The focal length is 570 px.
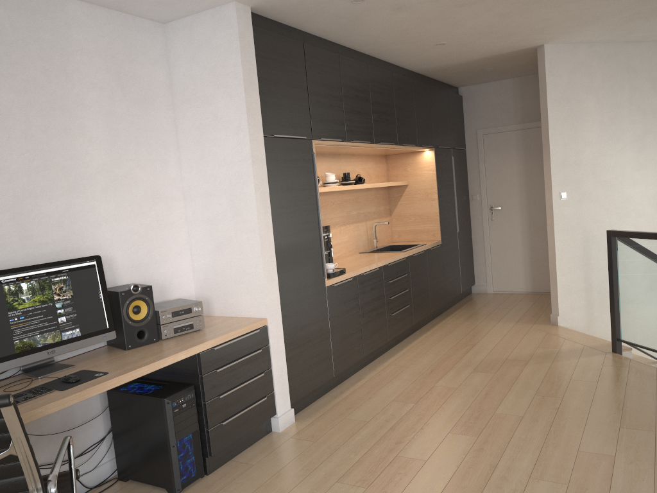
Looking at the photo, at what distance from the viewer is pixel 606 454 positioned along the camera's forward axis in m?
3.01

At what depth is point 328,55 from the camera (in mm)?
4389

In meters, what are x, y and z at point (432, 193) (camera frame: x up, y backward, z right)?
(0.60, -6.46, 1.18)

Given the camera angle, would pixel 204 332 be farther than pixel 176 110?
No

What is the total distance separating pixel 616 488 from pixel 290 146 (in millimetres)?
2728

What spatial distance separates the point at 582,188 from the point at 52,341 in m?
4.84

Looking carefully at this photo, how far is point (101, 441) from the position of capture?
10.5 ft

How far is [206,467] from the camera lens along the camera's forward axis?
317cm

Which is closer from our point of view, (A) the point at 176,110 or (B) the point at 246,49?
(B) the point at 246,49

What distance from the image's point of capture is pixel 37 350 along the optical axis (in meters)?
2.75

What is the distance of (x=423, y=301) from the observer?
5.96 meters

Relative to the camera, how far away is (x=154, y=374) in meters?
3.28

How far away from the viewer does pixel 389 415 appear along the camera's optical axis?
379cm

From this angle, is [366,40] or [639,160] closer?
[366,40]

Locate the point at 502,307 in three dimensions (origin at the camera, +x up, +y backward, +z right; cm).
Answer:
(-71, -662, 202)

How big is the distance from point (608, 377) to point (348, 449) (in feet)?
6.75

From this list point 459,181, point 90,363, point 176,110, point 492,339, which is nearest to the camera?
point 90,363

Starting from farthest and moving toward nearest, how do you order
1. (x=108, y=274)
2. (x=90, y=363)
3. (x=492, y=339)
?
(x=492, y=339)
(x=108, y=274)
(x=90, y=363)

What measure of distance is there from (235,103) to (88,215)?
1099 millimetres

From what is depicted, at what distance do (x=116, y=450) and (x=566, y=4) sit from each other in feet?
13.8

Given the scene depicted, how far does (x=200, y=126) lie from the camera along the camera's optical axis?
369 cm

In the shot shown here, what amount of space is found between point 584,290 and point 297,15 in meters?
3.86

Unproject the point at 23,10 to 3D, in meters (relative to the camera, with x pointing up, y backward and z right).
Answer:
(1.21, -2.91, -1.56)
